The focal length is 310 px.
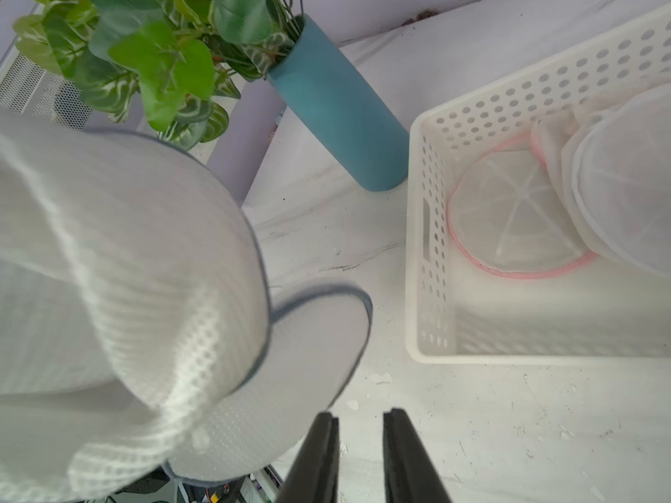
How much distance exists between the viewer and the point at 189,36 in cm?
20.8

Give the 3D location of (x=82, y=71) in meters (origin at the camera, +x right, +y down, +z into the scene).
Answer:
(-0.193, -0.129, 0.251)

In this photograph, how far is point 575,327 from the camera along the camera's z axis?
0.254 m

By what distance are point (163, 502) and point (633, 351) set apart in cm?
70.1

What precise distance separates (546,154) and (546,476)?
270mm

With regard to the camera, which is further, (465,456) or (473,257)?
(473,257)

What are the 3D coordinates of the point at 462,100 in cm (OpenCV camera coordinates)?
(13.6, -15.1, 31.8)

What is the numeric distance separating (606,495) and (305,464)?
0.915 feet

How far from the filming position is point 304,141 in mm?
658

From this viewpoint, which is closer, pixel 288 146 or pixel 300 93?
pixel 300 93

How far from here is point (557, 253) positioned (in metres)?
0.275

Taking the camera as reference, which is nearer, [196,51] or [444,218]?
[196,51]

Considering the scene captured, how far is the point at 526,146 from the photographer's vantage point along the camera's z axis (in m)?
0.319

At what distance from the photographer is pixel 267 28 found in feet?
0.612

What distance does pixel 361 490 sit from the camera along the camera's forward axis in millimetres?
335

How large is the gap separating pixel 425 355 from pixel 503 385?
0.300 feet

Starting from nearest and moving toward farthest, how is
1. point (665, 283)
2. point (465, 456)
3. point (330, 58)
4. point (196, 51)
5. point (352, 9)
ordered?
point (196, 51), point (665, 283), point (465, 456), point (330, 58), point (352, 9)

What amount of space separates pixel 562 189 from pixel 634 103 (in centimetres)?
8.7

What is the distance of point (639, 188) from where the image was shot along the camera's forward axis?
24.3 centimetres

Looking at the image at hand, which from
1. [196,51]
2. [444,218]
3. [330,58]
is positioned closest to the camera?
[196,51]

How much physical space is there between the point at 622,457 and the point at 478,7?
21.53 inches

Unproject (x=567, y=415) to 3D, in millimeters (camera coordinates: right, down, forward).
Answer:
(193, 127, 241)

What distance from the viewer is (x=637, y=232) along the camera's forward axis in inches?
9.01
